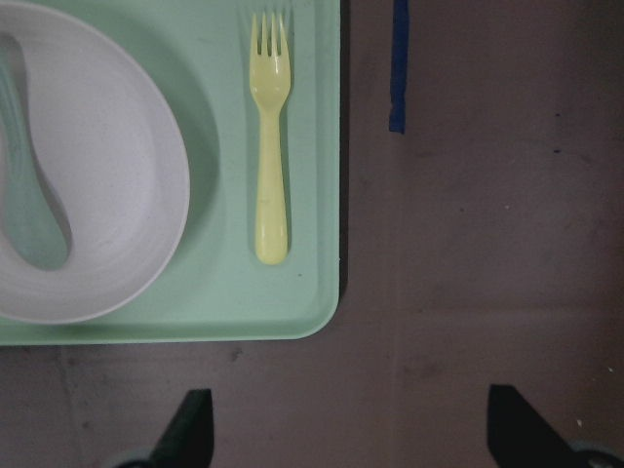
(1) gap between jaw tips and the tray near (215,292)? (Unit: centimetres) Tell me briefly.
Solution: Around 18.4 cm to the tray.
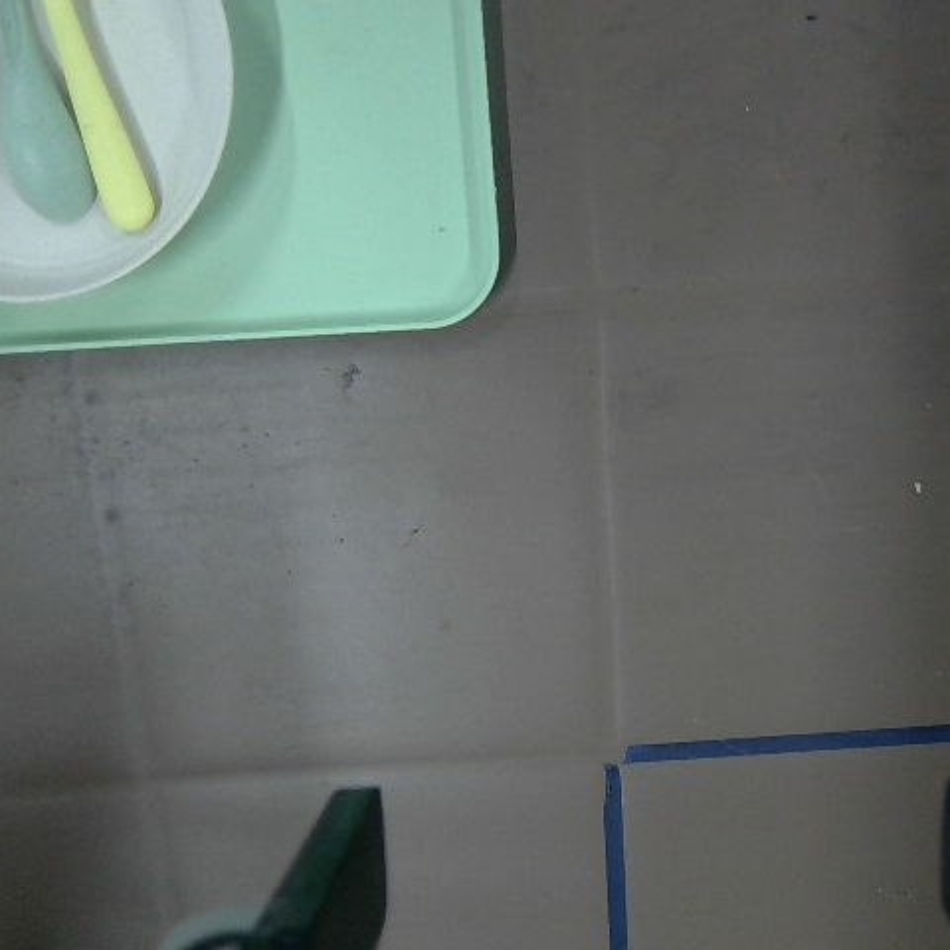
(2) gap between jaw tips and the tray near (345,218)? (Unit: centimetres) Tell me briefly.
Solution: Around 34.0 cm to the tray.
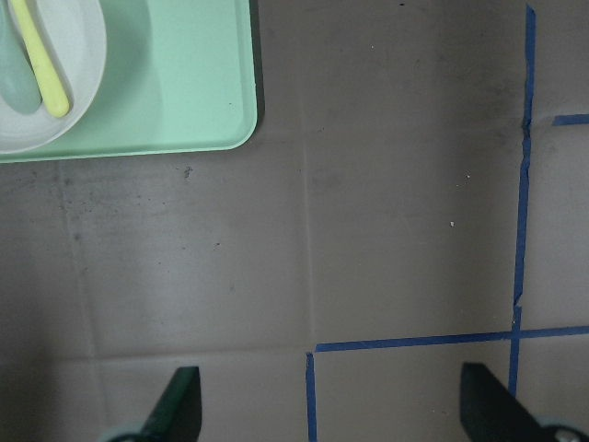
(3) gap between jaw tips and the plate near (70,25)? (Unit: centimetres) Tell me briefly.
Solution: Around 41.4 cm to the plate.
